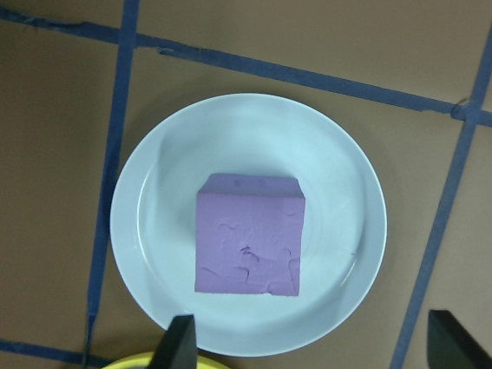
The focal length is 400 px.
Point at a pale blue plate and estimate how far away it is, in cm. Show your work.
Position in the image: (348, 187)
Edge pixels: (127, 159), (370, 289)
Span in the image = sqrt((370 - 127)^2 + (289 - 159)^2) = 276 px
Physical span ≈ 19.0 cm
Depth = focal length * physical span / span in the image = 400 * 19.0 / 276 = 27.5 cm
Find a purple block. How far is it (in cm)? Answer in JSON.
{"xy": [250, 234], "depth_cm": 22.4}
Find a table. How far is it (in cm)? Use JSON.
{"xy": [261, 21], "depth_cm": 26.1}
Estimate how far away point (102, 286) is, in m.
0.295
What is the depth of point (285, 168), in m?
0.278
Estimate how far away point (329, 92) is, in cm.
27.2
